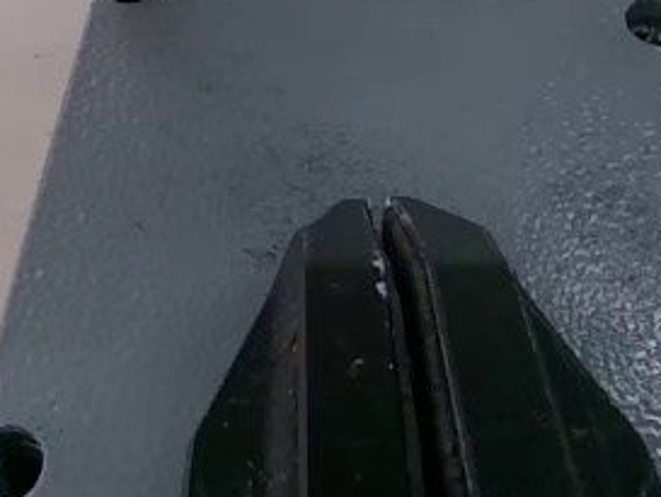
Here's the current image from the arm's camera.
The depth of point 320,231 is 9.3 cm.
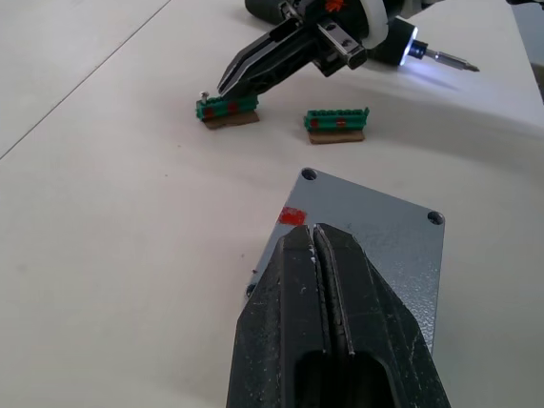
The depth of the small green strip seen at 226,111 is 25.6 cm.
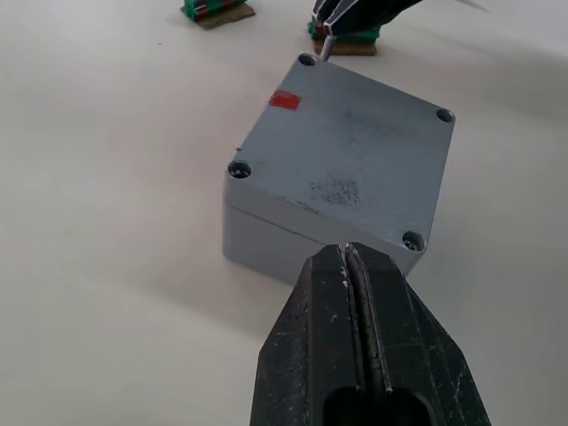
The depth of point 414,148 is 15.3 cm.
